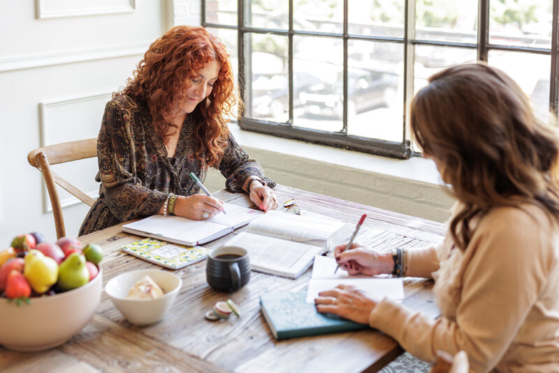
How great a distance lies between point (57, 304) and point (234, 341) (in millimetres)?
351

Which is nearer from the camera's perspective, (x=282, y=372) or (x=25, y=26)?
(x=282, y=372)

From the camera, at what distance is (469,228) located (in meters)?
1.26

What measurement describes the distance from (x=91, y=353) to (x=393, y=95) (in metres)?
1.98

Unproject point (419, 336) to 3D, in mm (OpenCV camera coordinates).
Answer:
(280, 301, 1255)

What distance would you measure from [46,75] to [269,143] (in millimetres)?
1098

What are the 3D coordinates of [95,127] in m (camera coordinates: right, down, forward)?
(-0.91, -0.29, 3.11)

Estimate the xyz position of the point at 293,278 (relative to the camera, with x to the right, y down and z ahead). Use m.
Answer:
(0.04, 0.23, 1.56)

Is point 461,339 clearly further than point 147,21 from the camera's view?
No

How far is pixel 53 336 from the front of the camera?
1.21 metres

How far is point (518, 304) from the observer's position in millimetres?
1138

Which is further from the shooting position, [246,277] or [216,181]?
[216,181]

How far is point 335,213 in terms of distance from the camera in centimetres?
203

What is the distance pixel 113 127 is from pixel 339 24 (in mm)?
1333

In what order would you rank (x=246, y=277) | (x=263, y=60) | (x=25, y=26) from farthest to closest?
(x=263, y=60) > (x=25, y=26) > (x=246, y=277)

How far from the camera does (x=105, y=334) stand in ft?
4.25

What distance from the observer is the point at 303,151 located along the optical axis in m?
3.04

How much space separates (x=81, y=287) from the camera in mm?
1211

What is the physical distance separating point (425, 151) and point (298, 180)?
1754mm

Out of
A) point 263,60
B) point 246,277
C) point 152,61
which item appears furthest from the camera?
point 263,60

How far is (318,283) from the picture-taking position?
4.95 ft

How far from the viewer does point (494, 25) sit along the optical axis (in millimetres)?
2520

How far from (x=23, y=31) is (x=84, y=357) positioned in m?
1.96
